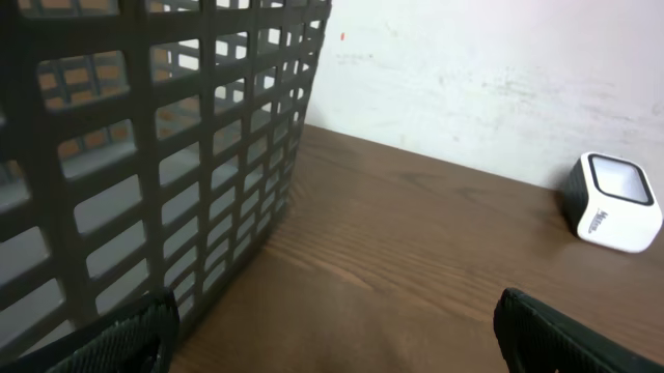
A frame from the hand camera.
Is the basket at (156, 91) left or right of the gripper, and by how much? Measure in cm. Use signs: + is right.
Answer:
-6.4
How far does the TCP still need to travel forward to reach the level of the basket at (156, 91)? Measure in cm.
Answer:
5.3
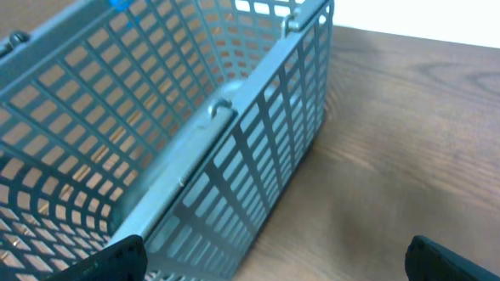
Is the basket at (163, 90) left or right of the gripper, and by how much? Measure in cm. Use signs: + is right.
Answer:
-18.3
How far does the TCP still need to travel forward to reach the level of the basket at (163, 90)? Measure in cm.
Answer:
38.1
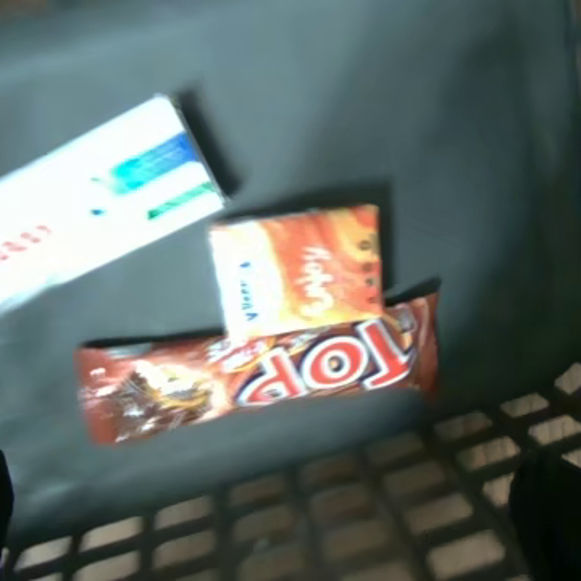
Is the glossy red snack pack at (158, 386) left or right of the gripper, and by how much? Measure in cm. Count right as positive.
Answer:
-4.7
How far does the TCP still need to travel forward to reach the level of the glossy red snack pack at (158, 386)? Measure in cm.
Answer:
13.5
